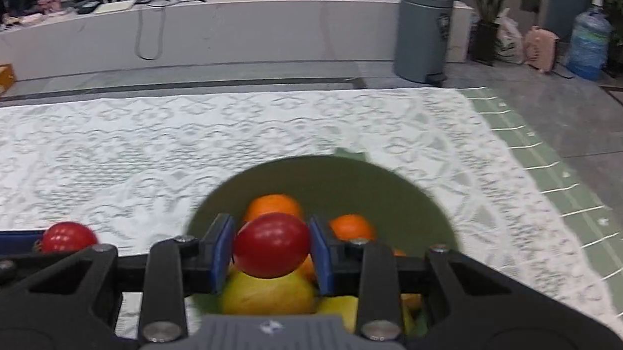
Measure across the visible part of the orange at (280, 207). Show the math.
True size ≈ 4.4 cm
Opposite edges: (247, 209), (299, 206)
Size in pixels = √((299 − 247)² + (209 − 206)²) = 52 px
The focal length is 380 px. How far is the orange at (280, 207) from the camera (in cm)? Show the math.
Distance = focal length × true size / size in pixels = 380 × 4.4 / 52 = 32.2 cm
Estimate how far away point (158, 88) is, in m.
1.62
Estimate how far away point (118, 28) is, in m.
1.68
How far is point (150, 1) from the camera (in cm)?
173.8
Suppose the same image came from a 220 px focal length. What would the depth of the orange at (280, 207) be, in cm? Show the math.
Distance = focal length × true size / size in pixels = 220 × 4.4 / 52 = 18.6 cm
